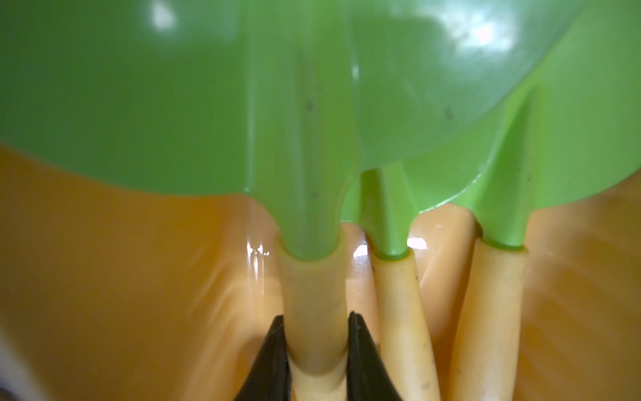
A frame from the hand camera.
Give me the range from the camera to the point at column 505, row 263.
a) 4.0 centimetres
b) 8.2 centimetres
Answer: b) 8.2 centimetres
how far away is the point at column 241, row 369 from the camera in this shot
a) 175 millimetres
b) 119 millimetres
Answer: b) 119 millimetres
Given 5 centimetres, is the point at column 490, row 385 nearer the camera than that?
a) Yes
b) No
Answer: b) No
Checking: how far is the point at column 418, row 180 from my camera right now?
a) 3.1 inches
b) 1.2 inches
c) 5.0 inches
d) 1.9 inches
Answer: a) 3.1 inches
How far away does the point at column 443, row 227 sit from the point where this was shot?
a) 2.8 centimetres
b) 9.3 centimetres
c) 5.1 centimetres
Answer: b) 9.3 centimetres
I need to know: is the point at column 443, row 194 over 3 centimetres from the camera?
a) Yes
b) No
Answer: a) Yes
